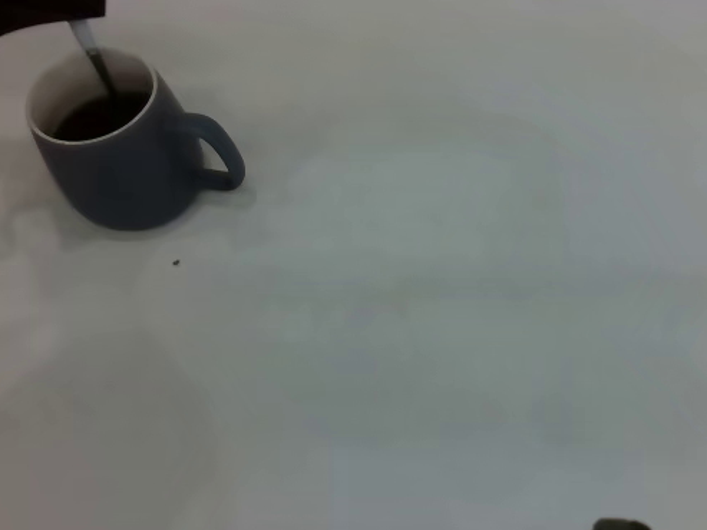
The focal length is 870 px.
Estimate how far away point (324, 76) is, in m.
0.670
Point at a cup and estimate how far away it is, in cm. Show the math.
Pixel: (132, 176)
Edges: (51, 174), (182, 107)
Span in the image = √((182 − 51)² + (174 − 107)²) = 147 px
Real span ≈ 9.2 cm
Distance from the camera = focal length × real span / span in the image = 870 × 9.2 / 147 = 54.4 cm
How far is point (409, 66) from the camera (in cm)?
67.2
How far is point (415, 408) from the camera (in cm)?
52.3
